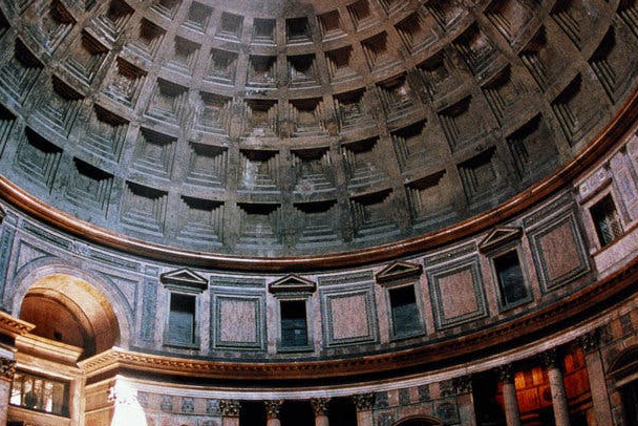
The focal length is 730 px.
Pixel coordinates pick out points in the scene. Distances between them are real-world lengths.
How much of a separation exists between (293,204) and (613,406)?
1458 centimetres

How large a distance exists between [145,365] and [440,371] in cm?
1082

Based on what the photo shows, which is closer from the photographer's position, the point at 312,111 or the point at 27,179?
the point at 27,179

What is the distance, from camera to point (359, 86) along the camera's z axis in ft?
102

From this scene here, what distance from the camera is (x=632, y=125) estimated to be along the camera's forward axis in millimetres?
23810

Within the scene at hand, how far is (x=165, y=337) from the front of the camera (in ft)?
91.5

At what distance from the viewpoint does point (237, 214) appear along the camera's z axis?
31.2m

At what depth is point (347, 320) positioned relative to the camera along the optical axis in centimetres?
2949

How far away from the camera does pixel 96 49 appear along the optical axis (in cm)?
2814

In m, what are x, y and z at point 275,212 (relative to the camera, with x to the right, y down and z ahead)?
(-1.92, -0.02, 31.51)

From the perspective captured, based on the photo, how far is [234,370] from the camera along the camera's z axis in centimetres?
2799

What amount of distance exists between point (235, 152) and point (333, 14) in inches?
280

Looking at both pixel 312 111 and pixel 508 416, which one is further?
pixel 312 111

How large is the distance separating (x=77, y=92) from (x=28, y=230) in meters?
5.91

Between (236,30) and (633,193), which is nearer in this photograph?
(633,193)

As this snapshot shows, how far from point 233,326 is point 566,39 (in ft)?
53.5

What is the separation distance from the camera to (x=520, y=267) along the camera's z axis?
89.3 ft

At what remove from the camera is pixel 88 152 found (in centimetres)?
2823

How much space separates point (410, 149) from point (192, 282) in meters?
10.6

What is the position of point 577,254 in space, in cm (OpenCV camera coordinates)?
(867, 140, 2547)

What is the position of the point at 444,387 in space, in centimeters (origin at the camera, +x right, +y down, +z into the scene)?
(451, 636, 2715)
